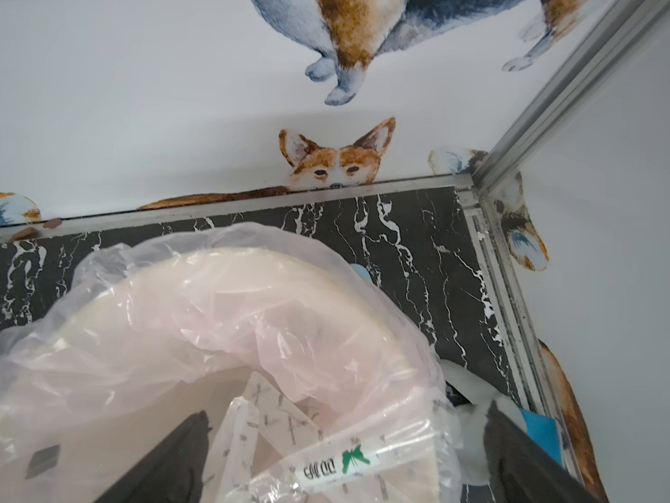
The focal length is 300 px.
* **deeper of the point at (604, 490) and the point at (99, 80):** the point at (604, 490)
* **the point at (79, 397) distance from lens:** 14.1 centimetres
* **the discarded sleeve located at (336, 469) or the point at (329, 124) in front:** the discarded sleeve located at (336, 469)
